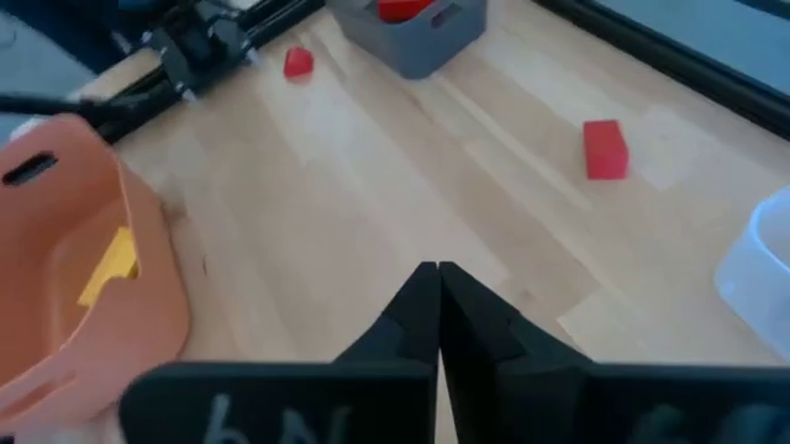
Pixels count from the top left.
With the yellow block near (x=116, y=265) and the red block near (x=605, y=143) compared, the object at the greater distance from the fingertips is the yellow block.
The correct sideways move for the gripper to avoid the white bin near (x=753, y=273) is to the left.
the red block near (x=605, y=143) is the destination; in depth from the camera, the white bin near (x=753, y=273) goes farther
